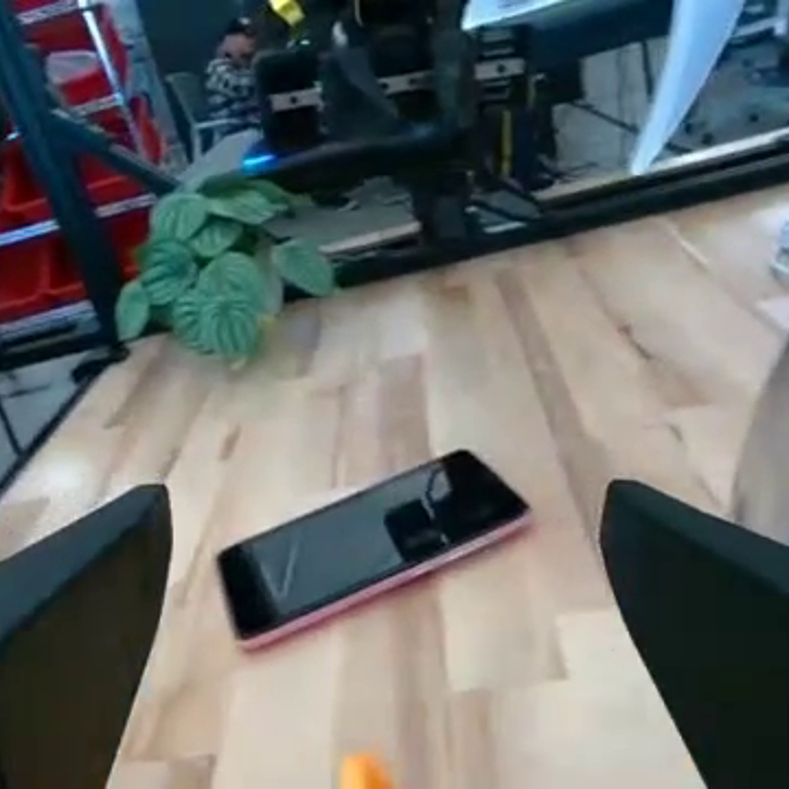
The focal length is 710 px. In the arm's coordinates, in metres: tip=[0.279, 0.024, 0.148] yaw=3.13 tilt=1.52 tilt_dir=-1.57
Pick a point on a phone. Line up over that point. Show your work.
Phone: pixel (299, 573)
Going straight down, the gripper lands: below the picture
Gap right in the picture ≈ -0.064 m
Gap up in the picture ≈ 0.198 m
Picture right, in the arm's axes = (cos(yaw), sin(yaw)) = (cos(3.13), sin(3.13)) = (-1.000, 0.012)
Picture up, in the arm's axes = (-sin(yaw), cos(yaw)) = (-0.012, -1.000)
Move = gap right × picture right + gap up × picture up = -0.064 × (-1.000, 0.012) + 0.198 × (-0.012, -1.000) = (0.062, -0.199) m
Target = tip + move = (0.279, 0.024) + (0.062, -0.199) = (0.341, -0.175) m
Length of the move = √(0.062² + (-0.199)²) = 0.208 m
Lined up to begin with (within 0.02 m)? 0.208 ≥ 0.02, so no
